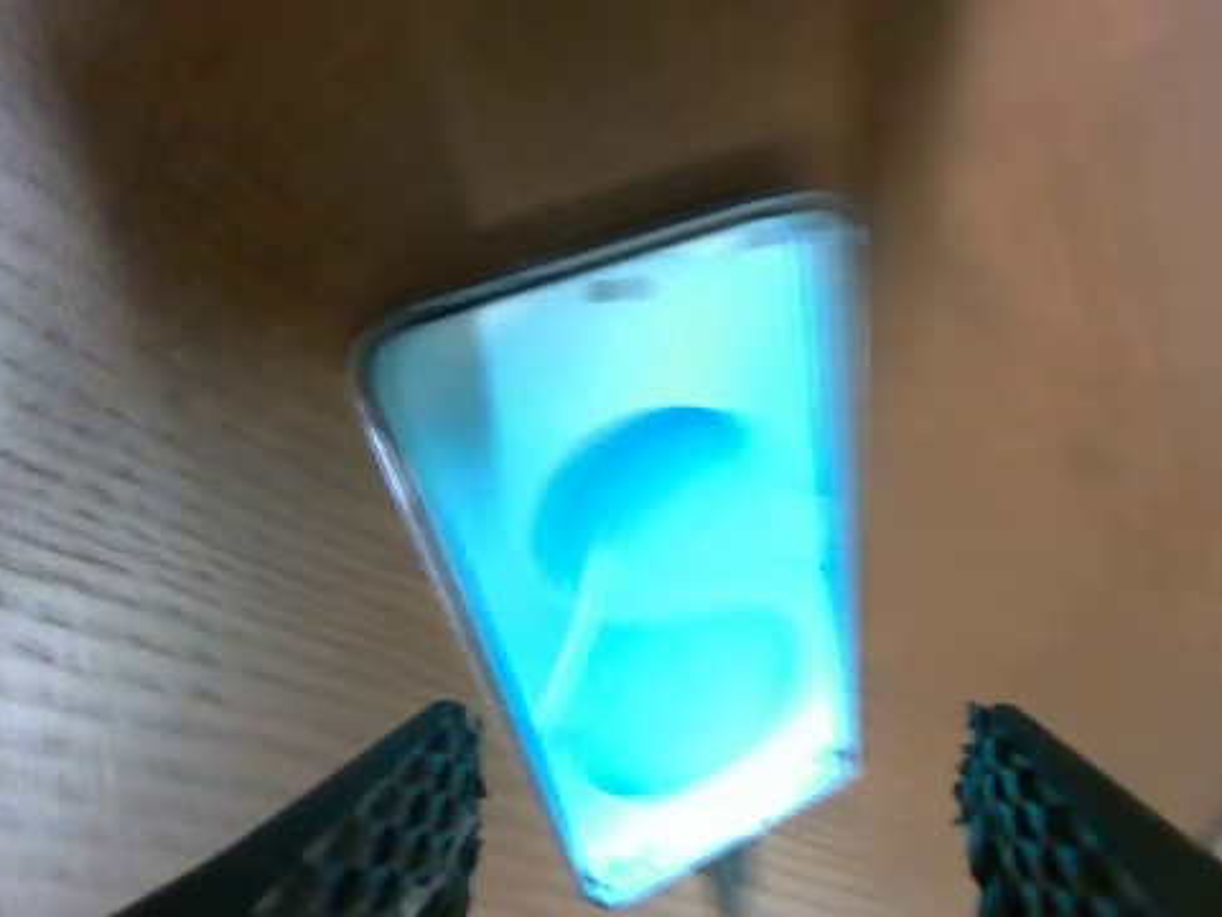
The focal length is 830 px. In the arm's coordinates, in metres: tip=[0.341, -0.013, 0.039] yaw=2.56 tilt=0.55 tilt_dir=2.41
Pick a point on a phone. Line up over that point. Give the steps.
Phone: at (612, 396)
Going straight down, the gripper lands at: (565, 555)
Error right in the image ≈ 0.009 m
Error up in the image ≈ 0.025 m
Image right, in the arm's axes = (cos(yaw), sin(yaw)) = (cos(2.56), sin(2.56)) = (-0.836, 0.549)
Image up, in the arm's axes = (-sin(yaw), cos(yaw)) = (-0.549, -0.836)
Move = error right × image right + error up × image up = 0.009 × (-0.836, 0.549) + 0.025 × (-0.549, -0.836) = (-0.021, -0.016) m
Goal = tip + move = (0.341, -0.013) + (-0.021, -0.016) = (0.320, -0.029) m
Length of the move = √((-0.021)² + (-0.016)²) = 0.026 m
Lined up before moving (within 0.02 m)? 0.026 ≥ 0.02, so no
